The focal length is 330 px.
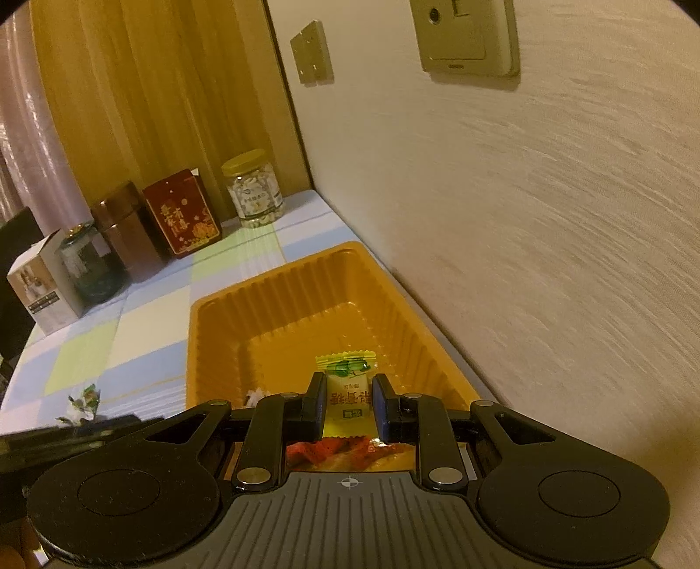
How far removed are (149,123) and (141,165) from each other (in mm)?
93

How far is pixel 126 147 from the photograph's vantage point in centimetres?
51.2

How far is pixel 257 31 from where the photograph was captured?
472 millimetres

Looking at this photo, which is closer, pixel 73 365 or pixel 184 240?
pixel 73 365

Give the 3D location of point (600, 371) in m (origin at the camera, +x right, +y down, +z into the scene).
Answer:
(0.138, 0.037, 0.138)

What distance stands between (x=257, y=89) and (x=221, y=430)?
689mm

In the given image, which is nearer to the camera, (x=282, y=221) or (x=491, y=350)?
(x=491, y=350)

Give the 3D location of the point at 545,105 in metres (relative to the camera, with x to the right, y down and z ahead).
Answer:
(0.091, -0.092, 0.111)

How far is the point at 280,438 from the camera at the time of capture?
7.1 cm

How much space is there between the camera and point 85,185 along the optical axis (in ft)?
1.672

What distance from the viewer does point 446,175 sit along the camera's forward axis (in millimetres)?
221

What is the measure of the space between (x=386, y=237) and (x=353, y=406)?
30.4cm

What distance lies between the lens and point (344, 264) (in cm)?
38.3

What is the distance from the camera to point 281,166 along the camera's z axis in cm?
67.3

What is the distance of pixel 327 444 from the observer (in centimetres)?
24.2

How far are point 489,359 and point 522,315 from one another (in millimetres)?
76

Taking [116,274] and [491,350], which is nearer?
[491,350]
